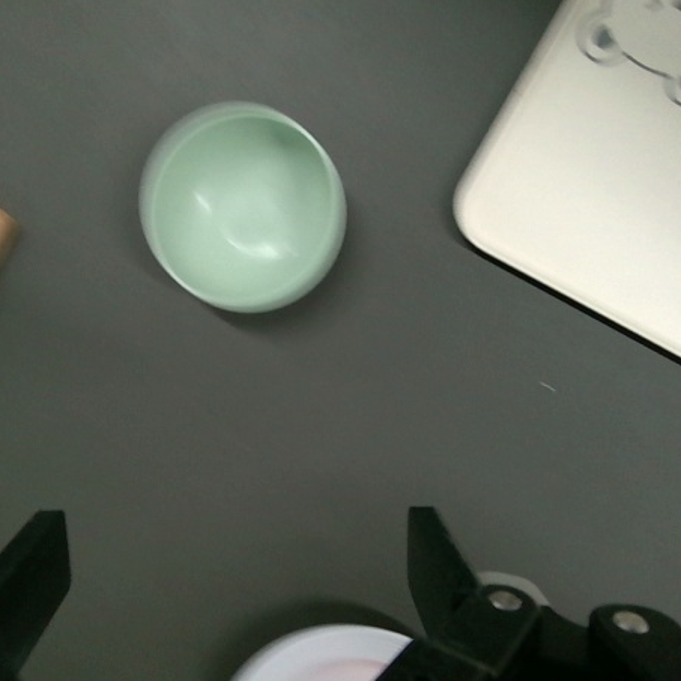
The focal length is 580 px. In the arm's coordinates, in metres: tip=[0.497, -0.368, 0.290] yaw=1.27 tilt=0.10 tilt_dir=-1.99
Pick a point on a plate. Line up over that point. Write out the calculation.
Plate: at (316, 654)
Where the gripper would land: (303, 376)
Gap right in the picture ≈ 0.008 m
Gap up in the picture ≈ -0.215 m
Picture right, in the arm's axes = (cos(yaw), sin(yaw)) = (cos(1.27), sin(1.27)) = (0.296, 0.955)
Picture up, in the arm's axes = (-sin(yaw), cos(yaw)) = (-0.955, 0.296)
Move = gap right × picture right + gap up × picture up = 0.008 × (0.296, 0.955) + (-0.215) × (-0.955, 0.296) = (0.208, -0.056) m
New position = tip + move = (0.497, -0.368) + (0.208, -0.056) = (0.705, -0.424) m
Distance to move = √(0.208² + (-0.056)²) = 0.215 m
Lined up already (within 0.02 m)? 0.215 ≥ 0.02, so no
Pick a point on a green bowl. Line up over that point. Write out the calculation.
Green bowl: at (242, 208)
Where the gripper would land: (303, 376)
Gap right in the picture ≈ -0.044 m
Gap up in the picture ≈ 0.131 m
Picture right, in the arm's axes = (cos(yaw), sin(yaw)) = (cos(1.27), sin(1.27)) = (0.296, 0.955)
Picture up, in the arm's axes = (-sin(yaw), cos(yaw)) = (-0.955, 0.296)
Move = gap right × picture right + gap up × picture up = -0.044 × (0.296, 0.955) + 0.131 × (-0.955, 0.296) = (-0.138, -0.003) m
New position = tip + move = (0.497, -0.368) + (-0.138, -0.003) = (0.359, -0.371) m
Distance to move = √((-0.138)² + (-0.003)²) = 0.138 m
Lined up already (within 0.02 m)? 0.138 ≥ 0.02, so no
